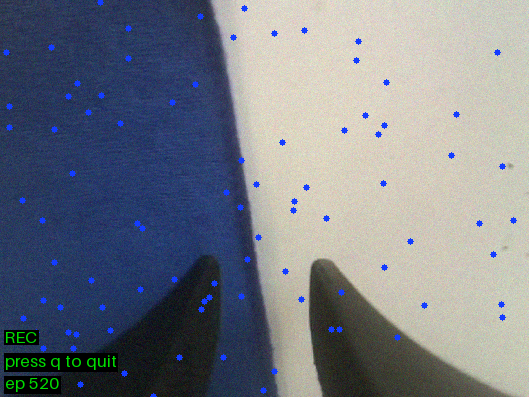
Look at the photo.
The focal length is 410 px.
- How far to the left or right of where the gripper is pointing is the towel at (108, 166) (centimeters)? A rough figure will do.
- The left/right displacement of the towel at (108, 166) relative to the tool tip is 5cm to the left.
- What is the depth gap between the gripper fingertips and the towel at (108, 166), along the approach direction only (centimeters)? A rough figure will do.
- Ignoring sideways offset, the towel at (108, 166) is ahead of the fingertips along the approach axis by 2cm.
